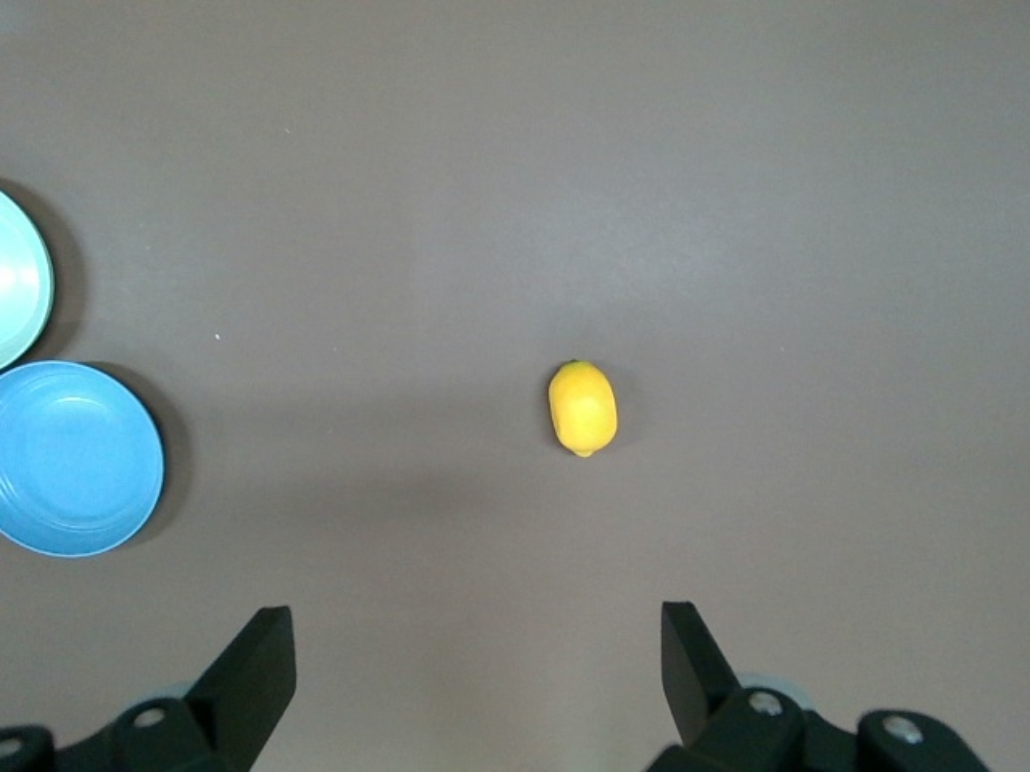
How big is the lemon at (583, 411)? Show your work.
Actual size ≈ 8.7 cm
Edges: (577, 360), (589, 454)
Size in pixels = sqrt((589 - 577)^2 + (454 - 360)^2) = 95 px
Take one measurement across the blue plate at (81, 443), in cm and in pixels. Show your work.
Actual size ≈ 19.3 cm
Edges: (82, 365), (82, 555)
Size in pixels = 555 - 365 = 190 px
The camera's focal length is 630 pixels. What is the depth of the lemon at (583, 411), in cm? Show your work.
Depth = focal length * actual size / size in pixels = 630 * 8.7 / 95 = 57.7 cm
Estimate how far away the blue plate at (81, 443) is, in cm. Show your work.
Depth = focal length * actual size / size in pixels = 630 * 19.3 / 190 = 64.0 cm
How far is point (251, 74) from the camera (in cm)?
58.5
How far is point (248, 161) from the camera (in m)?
0.595
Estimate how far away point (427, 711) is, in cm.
66.7
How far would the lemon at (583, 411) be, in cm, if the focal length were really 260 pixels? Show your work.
Depth = focal length * actual size / size in pixels = 260 * 8.7 / 95 = 23.8 cm
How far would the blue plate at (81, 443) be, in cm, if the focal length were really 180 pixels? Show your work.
Depth = focal length * actual size / size in pixels = 180 * 19.3 / 190 = 18.3 cm
